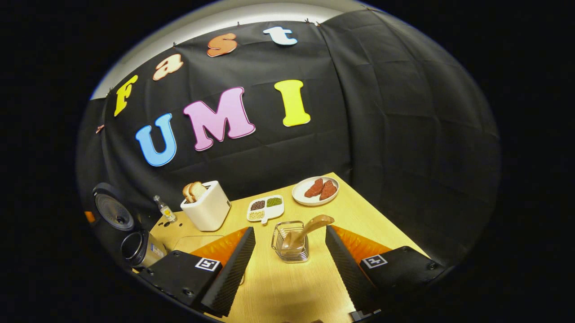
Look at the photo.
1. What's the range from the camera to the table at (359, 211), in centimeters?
It's 42.3 cm away.
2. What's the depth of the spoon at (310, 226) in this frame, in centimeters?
Maybe 21.7 cm.
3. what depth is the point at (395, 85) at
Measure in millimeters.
The point at (395, 85) sits about 528 mm away.
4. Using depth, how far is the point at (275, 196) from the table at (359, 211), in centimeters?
Roughly 37.5 cm in a straight line.
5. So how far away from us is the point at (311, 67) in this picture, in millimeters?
It's about 734 mm away.
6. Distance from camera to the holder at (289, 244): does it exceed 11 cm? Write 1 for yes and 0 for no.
1
